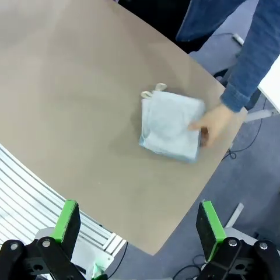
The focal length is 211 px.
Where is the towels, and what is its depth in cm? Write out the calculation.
Pixel: (170, 125)
Endpoints: (163, 154), (177, 94)
Span in the image = √((177 - 163)² + (154 - 94)²) = 62 px
True span ≈ 17.8 cm
Depth = focal length × true span / span in the image = 211 × 17.8 / 62 = 60.6 cm
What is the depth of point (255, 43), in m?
0.409
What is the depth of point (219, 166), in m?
1.679
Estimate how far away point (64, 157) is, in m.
0.568
